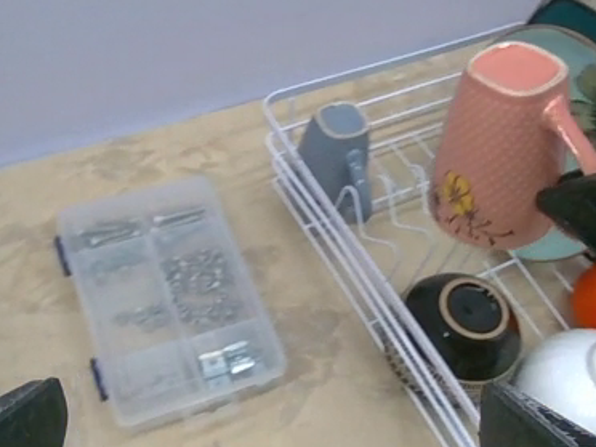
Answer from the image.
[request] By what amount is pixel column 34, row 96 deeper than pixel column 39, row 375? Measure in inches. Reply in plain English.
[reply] Just about 4.0 in.
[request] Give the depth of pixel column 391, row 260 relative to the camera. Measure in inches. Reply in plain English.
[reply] Its depth is about 25.2 in.
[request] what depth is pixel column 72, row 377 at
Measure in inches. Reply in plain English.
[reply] About 21.2 in.
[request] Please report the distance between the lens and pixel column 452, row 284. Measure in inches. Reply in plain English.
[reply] Somewhere near 20.8 in.
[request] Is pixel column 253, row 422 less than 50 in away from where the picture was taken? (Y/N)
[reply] Y
